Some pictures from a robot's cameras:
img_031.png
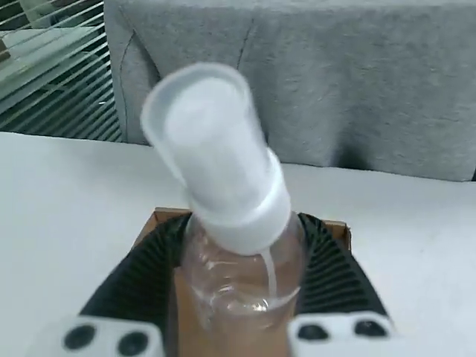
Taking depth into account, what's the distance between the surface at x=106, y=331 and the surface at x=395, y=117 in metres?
0.28
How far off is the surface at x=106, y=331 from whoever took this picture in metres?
0.07
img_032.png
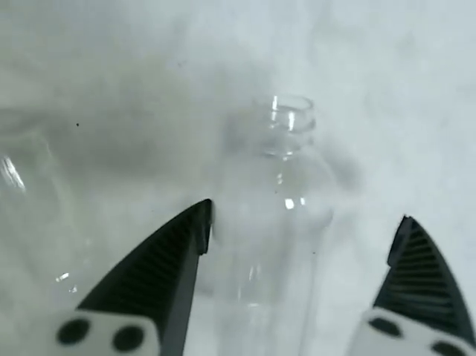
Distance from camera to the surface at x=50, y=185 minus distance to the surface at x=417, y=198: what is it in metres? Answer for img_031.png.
0.09
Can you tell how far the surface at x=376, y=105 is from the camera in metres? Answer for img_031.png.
0.29
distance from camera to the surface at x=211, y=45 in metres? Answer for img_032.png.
0.11
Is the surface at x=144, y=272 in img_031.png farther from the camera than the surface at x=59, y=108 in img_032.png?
no
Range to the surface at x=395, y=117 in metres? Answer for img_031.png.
0.29
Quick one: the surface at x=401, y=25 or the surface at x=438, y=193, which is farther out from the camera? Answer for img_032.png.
surface at x=438, y=193
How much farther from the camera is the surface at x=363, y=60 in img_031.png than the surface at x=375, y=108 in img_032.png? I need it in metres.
0.15
